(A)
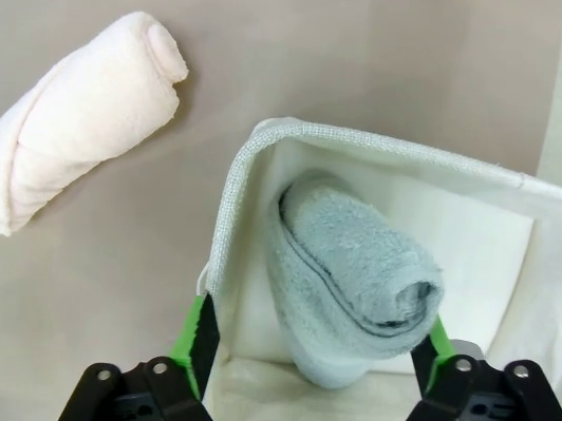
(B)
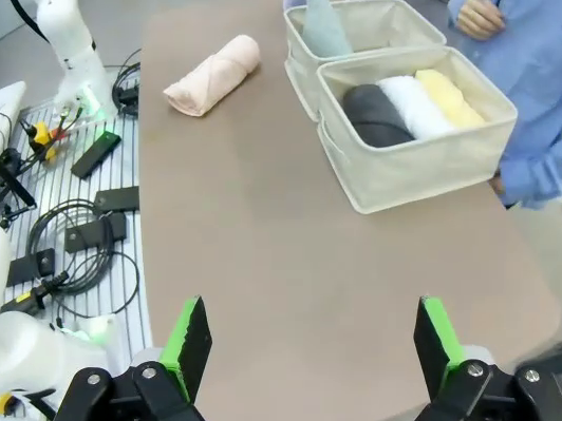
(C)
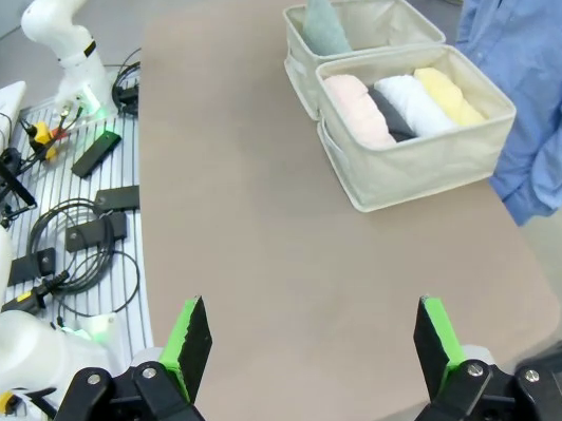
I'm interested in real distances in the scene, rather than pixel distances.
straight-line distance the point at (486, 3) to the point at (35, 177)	118.6 cm.
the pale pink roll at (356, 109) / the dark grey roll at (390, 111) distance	8.6 cm.
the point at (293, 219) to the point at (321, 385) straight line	25.7 cm.
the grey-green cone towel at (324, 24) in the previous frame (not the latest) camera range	67.5 cm.
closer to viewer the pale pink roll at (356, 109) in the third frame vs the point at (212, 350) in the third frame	The point at (212, 350) in the third frame.
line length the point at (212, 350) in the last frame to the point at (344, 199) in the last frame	31.1 cm.
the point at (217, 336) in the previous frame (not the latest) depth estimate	50.7 cm.
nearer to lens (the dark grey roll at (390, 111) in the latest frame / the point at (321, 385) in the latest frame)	The point at (321, 385) in the latest frame.
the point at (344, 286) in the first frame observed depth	12.5 cm.
